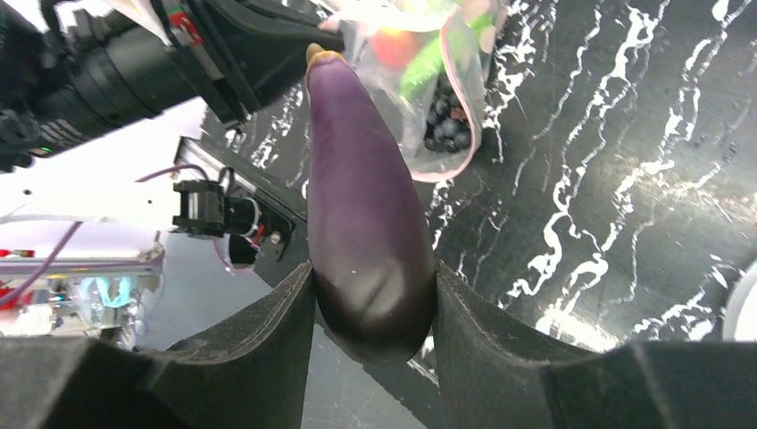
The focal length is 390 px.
(1) Edge to edge, how wide is the long purple eggplant, in m?
Solution: 0.041 m
